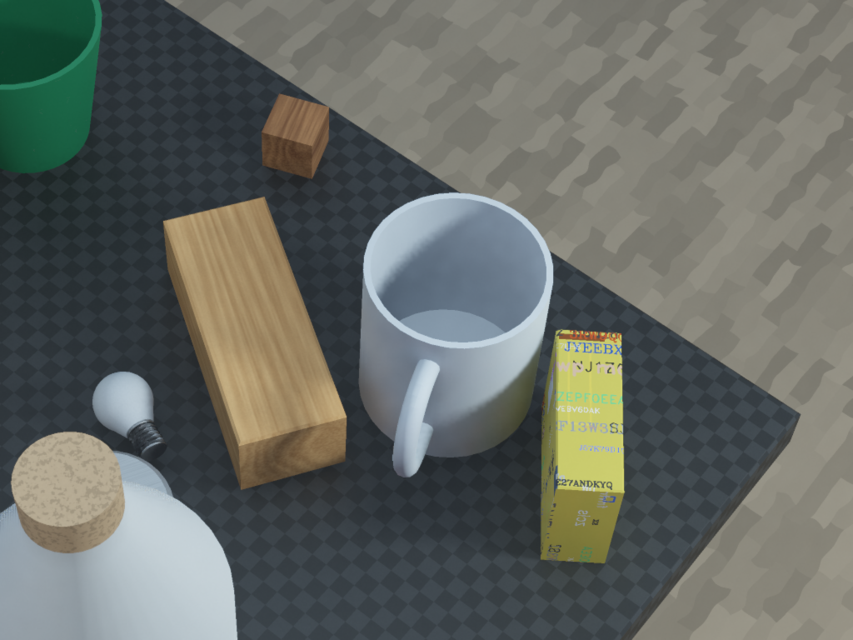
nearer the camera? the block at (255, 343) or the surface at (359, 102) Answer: The block at (255, 343)
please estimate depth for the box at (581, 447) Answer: 84.6 centimeters
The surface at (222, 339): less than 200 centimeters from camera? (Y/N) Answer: Y
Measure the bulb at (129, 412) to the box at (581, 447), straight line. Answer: 20.7 centimeters
